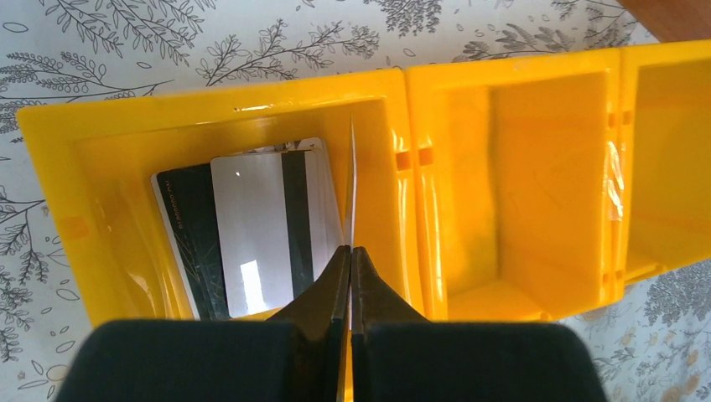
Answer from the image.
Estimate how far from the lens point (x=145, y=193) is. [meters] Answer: 0.17 meters.
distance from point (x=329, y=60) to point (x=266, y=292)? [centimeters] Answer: 13 centimeters.
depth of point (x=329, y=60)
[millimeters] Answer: 199 millimeters.
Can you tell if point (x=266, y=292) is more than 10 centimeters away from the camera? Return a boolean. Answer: True
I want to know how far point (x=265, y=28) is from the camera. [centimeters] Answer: 18 centimeters.
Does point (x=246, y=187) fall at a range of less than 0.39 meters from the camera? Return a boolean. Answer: True
